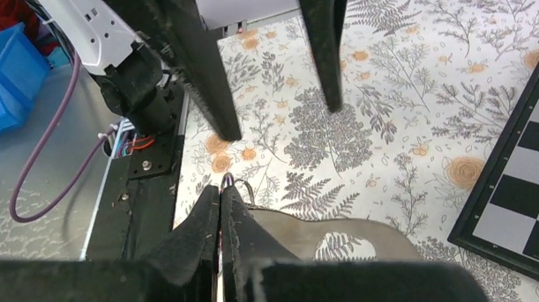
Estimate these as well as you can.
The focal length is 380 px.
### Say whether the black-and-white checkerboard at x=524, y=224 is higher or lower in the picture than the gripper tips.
Lower

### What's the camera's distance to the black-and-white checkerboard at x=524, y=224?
12.6 inches

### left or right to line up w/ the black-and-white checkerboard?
Right

